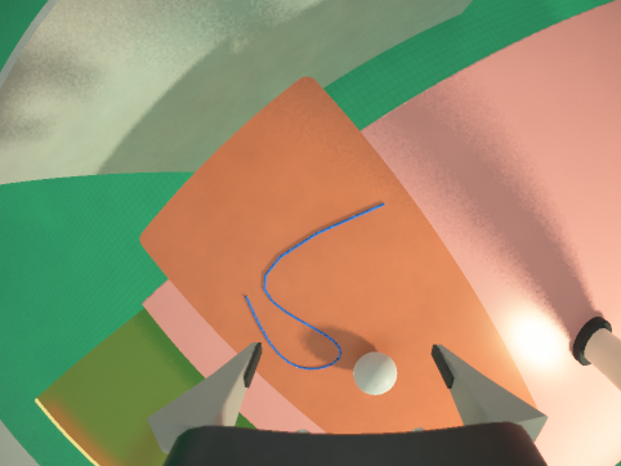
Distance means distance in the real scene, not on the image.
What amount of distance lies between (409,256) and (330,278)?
9.9 cm

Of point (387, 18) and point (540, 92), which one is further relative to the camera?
point (387, 18)

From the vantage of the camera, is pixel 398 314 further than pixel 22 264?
No

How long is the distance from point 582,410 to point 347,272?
0.617 metres

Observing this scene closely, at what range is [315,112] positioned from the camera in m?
0.329

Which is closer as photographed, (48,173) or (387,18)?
(48,173)

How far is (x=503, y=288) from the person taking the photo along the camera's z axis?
1.137 feet

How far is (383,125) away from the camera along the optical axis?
0.326 m

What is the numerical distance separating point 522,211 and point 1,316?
2.808m

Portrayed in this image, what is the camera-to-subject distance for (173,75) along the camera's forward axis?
1.303 ft

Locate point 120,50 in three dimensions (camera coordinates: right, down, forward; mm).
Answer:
(-227, -221, 270)

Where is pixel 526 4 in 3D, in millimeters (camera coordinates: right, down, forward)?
(881, -1010, 801)

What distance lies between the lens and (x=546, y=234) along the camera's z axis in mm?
328

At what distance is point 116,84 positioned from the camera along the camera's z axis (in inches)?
12.52

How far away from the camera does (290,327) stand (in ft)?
1.244

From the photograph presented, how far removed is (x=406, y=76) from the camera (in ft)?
3.057

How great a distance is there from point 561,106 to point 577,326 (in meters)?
0.349
